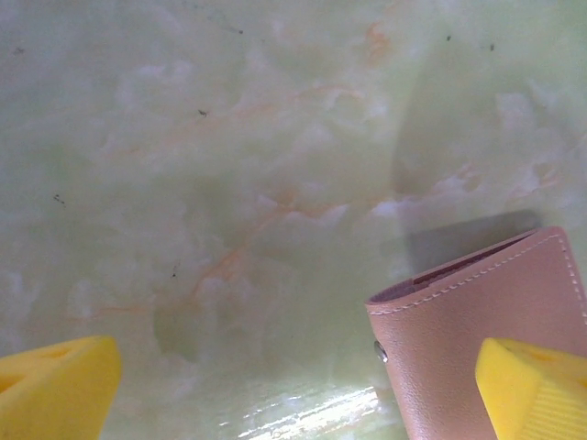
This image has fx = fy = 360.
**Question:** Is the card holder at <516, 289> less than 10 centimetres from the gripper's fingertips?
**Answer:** Yes.

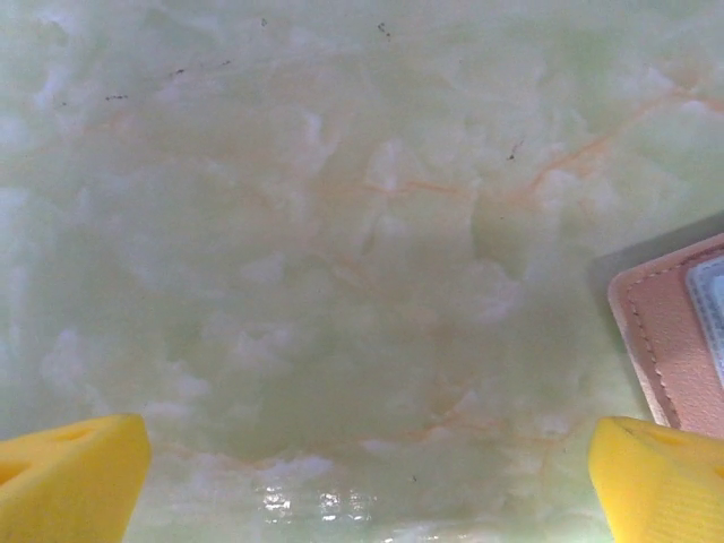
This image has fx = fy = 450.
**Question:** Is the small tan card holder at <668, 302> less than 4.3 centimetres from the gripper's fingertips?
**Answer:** No.

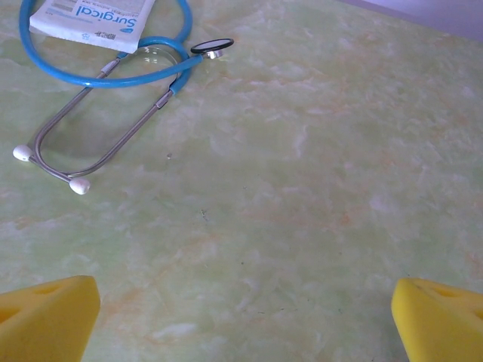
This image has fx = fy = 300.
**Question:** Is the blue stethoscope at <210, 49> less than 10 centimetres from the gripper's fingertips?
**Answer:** No.

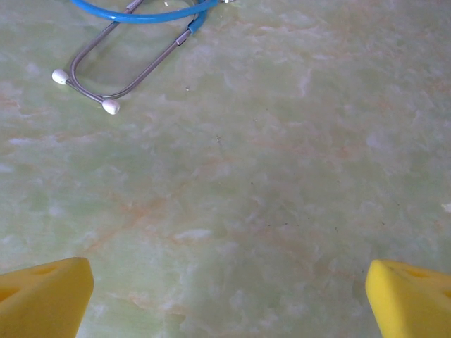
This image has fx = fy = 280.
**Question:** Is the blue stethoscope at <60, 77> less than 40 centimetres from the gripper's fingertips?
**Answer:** Yes.

